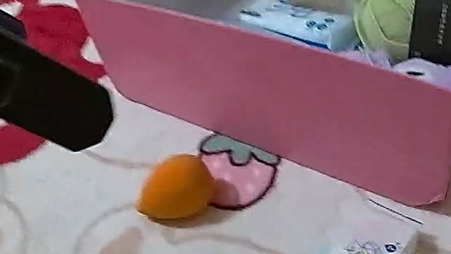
Input: Would the gripper, opening to 0.06m, be too small for the orange egg-shaped sponge?
(a) No
(b) Yes
Output: (a)
Input: Which vertical direction in the frame gets the pink box at pixel 387,132 over to the orange egg-shaped sponge?
(a) up
(b) down
Output: (b)
Input: To reach the pink box at pixel 387,132, does the orange egg-shaped sponge need to go left or right, judging by the image?
(a) left
(b) right
Output: (b)
